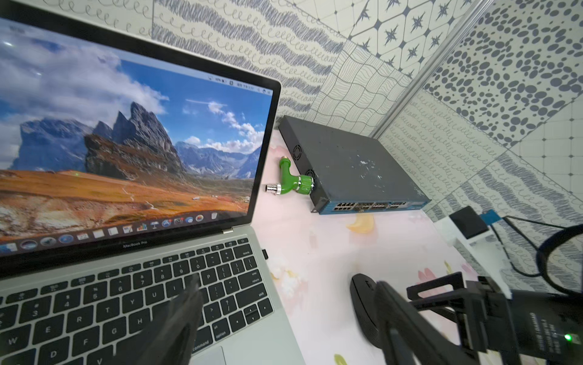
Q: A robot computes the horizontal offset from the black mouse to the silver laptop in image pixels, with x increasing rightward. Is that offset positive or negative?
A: Negative.
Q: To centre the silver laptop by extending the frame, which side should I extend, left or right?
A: Left.
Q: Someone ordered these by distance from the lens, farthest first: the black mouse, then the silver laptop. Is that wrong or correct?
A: Correct.
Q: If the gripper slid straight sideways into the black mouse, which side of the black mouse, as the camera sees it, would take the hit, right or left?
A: Left.
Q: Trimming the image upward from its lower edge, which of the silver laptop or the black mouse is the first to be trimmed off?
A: The black mouse.
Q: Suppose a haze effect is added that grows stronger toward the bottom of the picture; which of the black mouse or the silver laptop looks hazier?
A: The black mouse.
